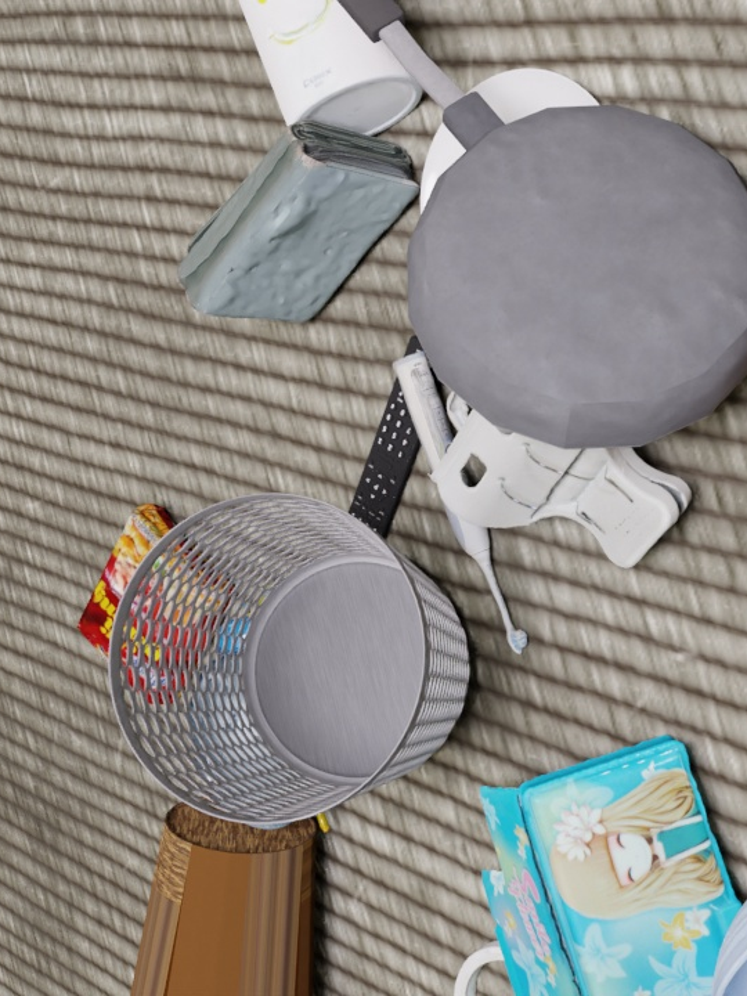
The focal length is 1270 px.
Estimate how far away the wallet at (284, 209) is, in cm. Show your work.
Edges: (375, 137), (221, 317)
Physical size across the line of sight ≈ 13.8 cm
Size in the image = √((375 − 221)² + (317 − 137)²) = 237 px
Distance from the camera = focal length × physical size / size in the image = 1270 × 13.8 / 237 = 73.9 cm
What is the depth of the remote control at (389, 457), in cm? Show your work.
Edges: (398, 380), (351, 514)
Physical size across the line of sight ≈ 8.7 cm
Size in the image = √((398 − 351)² + (514 − 380)²) = 142 px
Distance from the camera = focal length × physical size / size in the image = 1270 × 8.7 / 142 = 77.8 cm
